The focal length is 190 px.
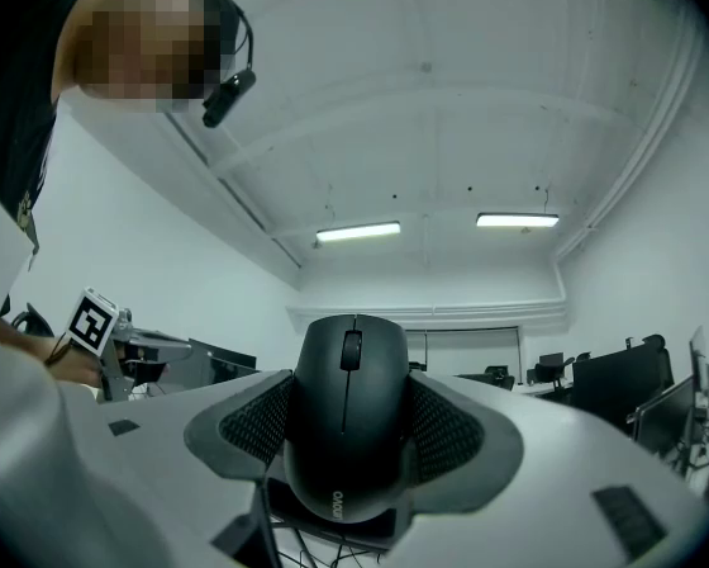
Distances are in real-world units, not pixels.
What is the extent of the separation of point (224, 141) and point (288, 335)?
354.1 centimetres

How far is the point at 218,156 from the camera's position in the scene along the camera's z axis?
2.090 metres

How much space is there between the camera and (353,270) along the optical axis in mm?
4062

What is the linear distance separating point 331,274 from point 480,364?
11.692 feet

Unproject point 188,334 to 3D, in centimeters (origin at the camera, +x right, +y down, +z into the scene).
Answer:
(-196.7, 61.4, 180.5)

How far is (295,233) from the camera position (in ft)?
10.967

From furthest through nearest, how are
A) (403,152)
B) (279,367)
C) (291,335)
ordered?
1. (291,335)
2. (279,367)
3. (403,152)

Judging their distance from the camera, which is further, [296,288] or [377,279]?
[296,288]

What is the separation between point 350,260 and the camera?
4165 millimetres

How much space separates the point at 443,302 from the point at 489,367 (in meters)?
1.356

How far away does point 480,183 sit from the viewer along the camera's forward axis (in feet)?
7.326

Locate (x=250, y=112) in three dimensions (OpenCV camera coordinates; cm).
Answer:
(-121.7, -200.9, 159.2)

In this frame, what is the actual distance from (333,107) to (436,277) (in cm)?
311.9

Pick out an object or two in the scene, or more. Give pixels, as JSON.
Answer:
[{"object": "black mouse", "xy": [350, 420]}]

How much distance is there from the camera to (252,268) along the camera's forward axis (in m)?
2.969

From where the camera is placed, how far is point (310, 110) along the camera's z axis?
1.639 meters

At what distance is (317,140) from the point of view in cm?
197.9

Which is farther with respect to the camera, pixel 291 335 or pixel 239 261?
pixel 291 335
